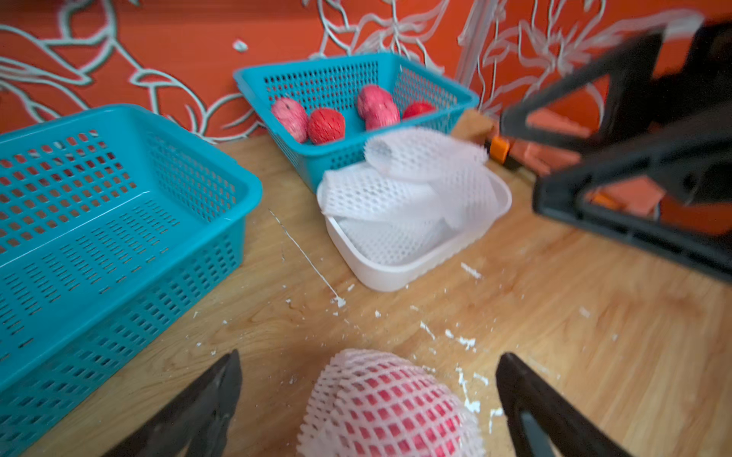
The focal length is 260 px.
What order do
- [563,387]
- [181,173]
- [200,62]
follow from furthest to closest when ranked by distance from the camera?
[200,62], [181,173], [563,387]

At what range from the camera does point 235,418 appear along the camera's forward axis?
21.6 cm

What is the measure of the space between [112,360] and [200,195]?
17.0 cm

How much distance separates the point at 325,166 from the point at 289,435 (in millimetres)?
269

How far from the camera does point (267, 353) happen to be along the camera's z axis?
0.821ft

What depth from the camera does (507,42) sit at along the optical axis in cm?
63.4

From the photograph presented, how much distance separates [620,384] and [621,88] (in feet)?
0.922

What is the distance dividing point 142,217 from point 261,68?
11.18 inches

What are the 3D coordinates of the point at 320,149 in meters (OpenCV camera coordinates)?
(-0.058, -0.078, 0.300)

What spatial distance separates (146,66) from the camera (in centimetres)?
37.7

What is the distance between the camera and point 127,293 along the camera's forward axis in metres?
0.171

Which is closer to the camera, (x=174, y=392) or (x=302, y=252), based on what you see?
(x=174, y=392)

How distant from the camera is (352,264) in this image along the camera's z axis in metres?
0.288

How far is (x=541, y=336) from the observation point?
0.290 meters

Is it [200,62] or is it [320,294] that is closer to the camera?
[320,294]

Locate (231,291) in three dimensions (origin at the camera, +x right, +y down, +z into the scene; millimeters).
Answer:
(-155, 75, 288)

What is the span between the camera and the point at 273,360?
0.247 metres

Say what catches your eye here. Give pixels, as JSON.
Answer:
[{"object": "white foam net", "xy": [390, 407]}]
